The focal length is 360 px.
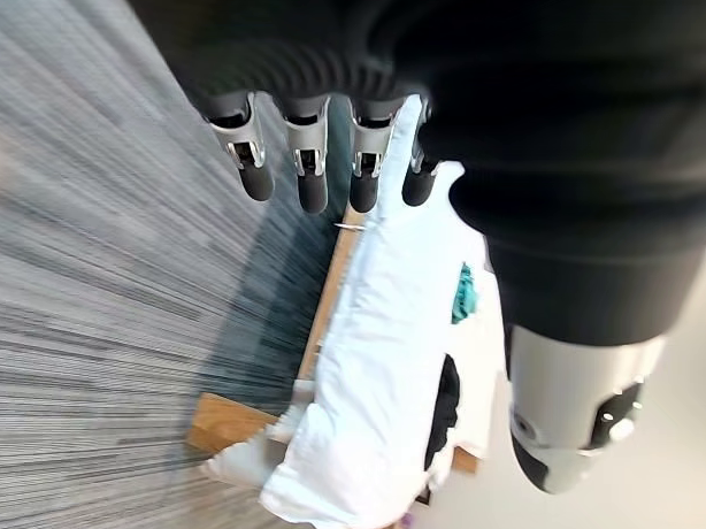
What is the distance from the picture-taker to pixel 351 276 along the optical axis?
86.4 cm

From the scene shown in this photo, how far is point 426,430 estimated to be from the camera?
0.775 metres

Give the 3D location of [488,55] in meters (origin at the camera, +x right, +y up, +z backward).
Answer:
(0.020, 0.030, -0.054)

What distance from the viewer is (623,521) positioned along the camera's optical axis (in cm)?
144.8

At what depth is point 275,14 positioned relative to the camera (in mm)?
63

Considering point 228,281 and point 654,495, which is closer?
point 228,281

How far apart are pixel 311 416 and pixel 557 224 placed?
76.9cm

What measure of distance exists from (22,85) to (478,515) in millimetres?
2127

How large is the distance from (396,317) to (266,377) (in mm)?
510

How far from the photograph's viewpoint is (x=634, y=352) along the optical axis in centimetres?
7.9

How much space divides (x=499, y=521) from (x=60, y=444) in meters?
1.792

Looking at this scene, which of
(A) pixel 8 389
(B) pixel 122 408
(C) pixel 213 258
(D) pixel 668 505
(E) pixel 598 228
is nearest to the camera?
(E) pixel 598 228

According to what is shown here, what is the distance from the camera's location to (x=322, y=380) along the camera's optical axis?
784 millimetres

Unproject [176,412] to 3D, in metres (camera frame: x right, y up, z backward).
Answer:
(-0.405, -0.341, -0.825)

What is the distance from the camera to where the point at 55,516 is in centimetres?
62.8

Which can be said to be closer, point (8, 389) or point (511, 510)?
point (8, 389)

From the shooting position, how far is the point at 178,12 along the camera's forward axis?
0.221ft

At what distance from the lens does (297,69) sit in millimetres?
74

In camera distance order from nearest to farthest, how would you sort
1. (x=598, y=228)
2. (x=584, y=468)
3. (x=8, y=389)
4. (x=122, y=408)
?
(x=598, y=228), (x=584, y=468), (x=8, y=389), (x=122, y=408)

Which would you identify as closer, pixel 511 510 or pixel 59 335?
pixel 59 335

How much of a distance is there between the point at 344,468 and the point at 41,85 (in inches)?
31.85

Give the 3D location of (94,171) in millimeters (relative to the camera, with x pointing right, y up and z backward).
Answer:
(-426, 152, -620)

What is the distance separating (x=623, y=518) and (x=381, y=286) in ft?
5.344
